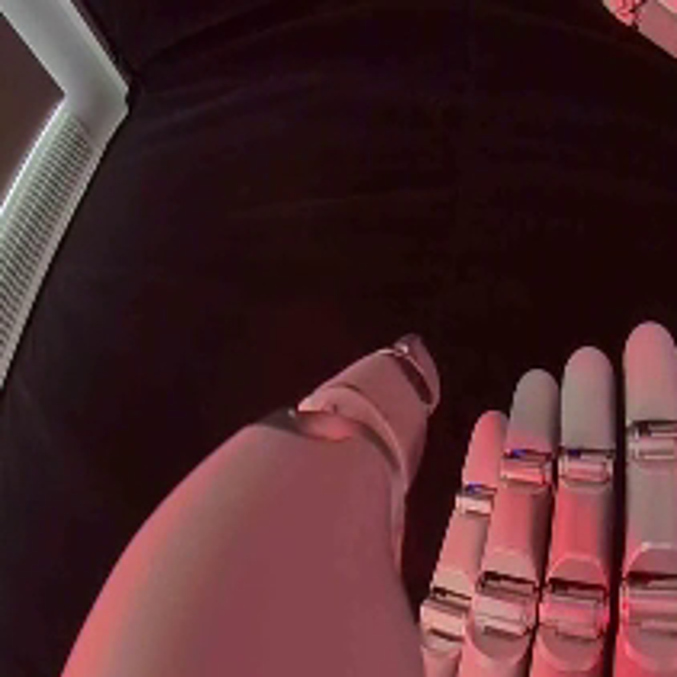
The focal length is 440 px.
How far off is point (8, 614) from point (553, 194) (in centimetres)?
128.0

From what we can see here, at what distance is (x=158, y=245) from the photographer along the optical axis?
39.55 inches

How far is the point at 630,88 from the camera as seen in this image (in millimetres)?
774

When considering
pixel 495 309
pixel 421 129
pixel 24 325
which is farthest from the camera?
pixel 24 325

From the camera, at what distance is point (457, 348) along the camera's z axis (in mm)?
642

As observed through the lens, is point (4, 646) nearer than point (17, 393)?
Yes

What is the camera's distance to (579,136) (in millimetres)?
752

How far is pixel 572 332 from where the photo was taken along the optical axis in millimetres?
595

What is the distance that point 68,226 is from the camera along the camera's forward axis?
4.152 feet

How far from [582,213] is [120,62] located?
1528mm

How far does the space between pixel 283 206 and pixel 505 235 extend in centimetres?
43.2

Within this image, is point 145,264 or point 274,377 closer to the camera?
point 274,377

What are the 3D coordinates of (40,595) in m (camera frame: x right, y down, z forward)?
(-0.626, 0.374, 0.704)

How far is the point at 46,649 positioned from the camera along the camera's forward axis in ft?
2.121

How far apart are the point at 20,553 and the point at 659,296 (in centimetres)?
128.3

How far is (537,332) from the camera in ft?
2.011

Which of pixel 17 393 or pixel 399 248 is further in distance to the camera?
pixel 17 393

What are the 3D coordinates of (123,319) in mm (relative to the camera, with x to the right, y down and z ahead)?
(-484, -57, 943)

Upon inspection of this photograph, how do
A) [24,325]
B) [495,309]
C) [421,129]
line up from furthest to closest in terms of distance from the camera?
[24,325]
[421,129]
[495,309]

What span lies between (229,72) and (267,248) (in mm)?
651

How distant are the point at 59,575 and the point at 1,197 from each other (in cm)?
101.4

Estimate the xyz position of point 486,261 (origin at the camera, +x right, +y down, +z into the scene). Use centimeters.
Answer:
(23.4, -10.7, 69.4)

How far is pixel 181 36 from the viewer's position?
1.318 meters
